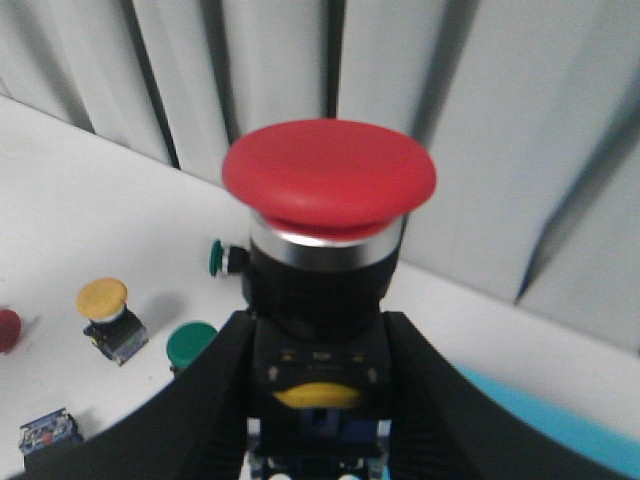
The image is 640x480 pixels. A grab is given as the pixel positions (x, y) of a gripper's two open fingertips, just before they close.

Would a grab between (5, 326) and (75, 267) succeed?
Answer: No

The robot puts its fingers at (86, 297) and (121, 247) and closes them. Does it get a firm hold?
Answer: No

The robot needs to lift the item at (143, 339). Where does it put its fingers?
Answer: [[71, 332], [145, 298]]

